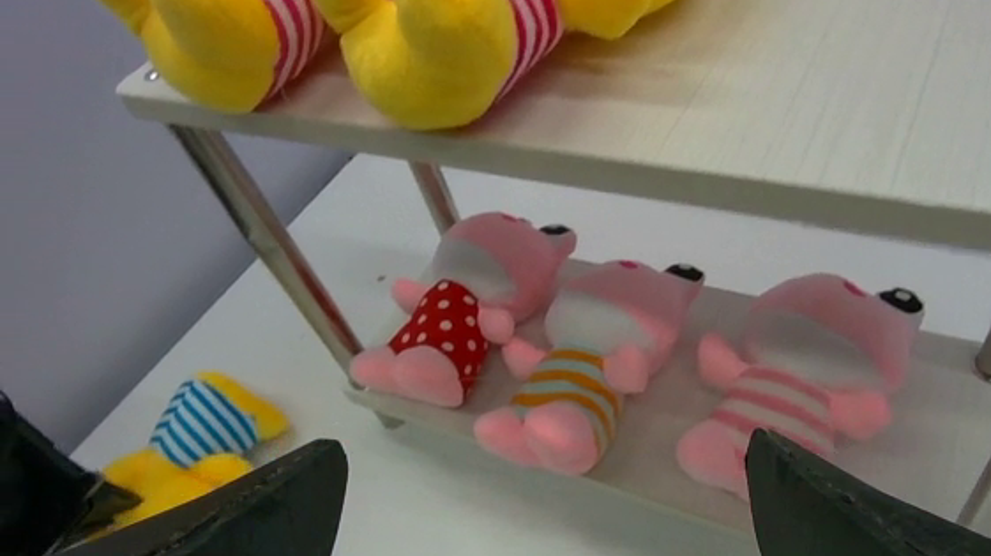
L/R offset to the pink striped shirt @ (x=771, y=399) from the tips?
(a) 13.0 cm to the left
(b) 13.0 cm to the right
b

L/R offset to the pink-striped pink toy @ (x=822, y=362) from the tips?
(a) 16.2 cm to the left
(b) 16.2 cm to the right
b

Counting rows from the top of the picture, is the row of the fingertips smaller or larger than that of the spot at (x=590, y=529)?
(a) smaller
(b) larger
a

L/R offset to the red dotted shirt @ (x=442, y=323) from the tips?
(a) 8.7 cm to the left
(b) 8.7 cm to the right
a

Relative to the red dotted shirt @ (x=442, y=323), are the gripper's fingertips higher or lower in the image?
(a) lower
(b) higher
a

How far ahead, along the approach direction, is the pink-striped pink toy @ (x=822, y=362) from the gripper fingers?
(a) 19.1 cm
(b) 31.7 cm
a

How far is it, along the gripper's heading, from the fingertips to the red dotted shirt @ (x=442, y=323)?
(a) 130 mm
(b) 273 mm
b

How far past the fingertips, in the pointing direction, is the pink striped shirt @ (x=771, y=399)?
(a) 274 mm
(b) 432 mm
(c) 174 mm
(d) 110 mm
c

